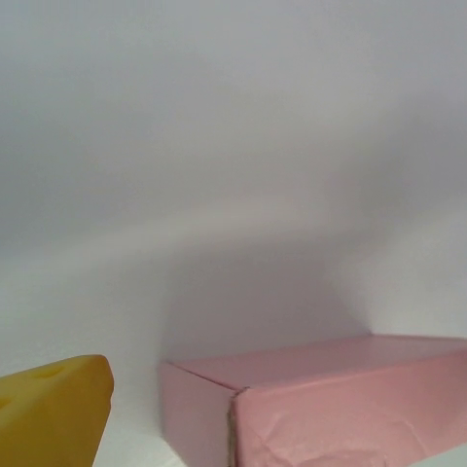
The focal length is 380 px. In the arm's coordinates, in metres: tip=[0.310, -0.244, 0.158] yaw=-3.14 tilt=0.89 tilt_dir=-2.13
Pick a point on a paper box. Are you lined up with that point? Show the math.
Paper box: at (222, 404)
Going straight down, the gripper lands at: (160, 352)
Offset right in the image: about -0.002 m
Offset up in the image: about -0.012 m
Image right, in the arm's axes = (cos(yaw), sin(yaw)) = (cos(-3.14), sin(-3.14)) = (-1.000, -0.002)
Image up, in the arm's axes = (-sin(yaw), cos(yaw)) = (0.002, -1.000)
Move = offset right * image right + offset up * image up = -0.002 * (-1.000, -0.002) + (-0.012) * (0.002, -1.000) = (0.002, 0.012) m
Target = tip + move = (0.310, -0.244) + (0.002, 0.012) = (0.312, -0.232) m
Length of the move = sqrt(0.002^2 + 0.012^2) = 0.012 m
Lined up (within 0.02 m)? 0.012 < 0.02, so yes
